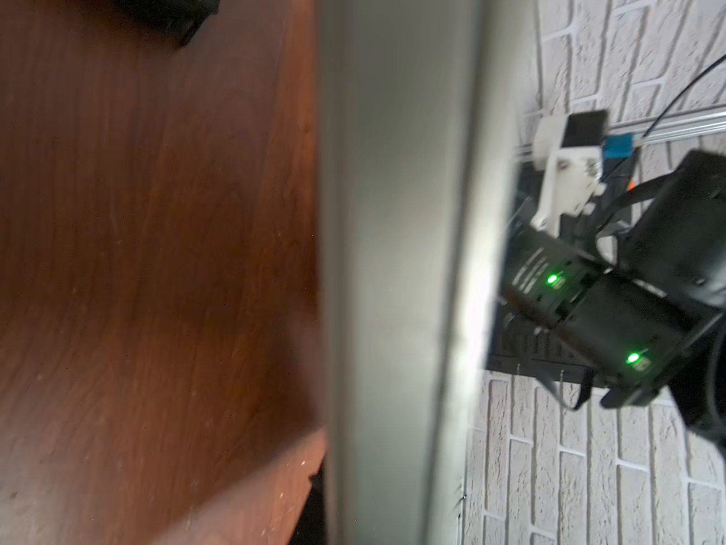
Point (669,191) lies at roughly 17.1 cm from the camera.
The table at (127,236) appears at a camera distance of 15.9 cm.
From where the picture was taken, point (645,519) is about 52.2 cm away.
The distance between the camera and point (651,411) comes out to 53.3 cm.
For point (160,403) versus point (41,438), closer to the camera is point (41,438).
Of point (126,88) and point (696,131), the one with the larger depth is point (696,131).
